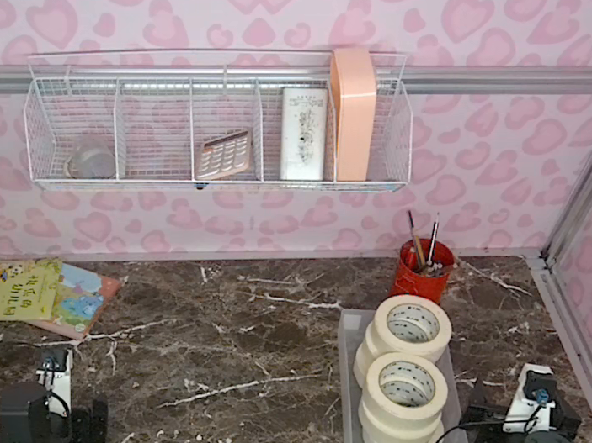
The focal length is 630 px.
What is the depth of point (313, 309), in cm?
115.5
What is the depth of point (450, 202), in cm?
118.0
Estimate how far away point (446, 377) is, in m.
0.920
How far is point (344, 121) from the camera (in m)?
0.850
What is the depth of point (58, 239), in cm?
124.9
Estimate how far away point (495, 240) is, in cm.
126.0
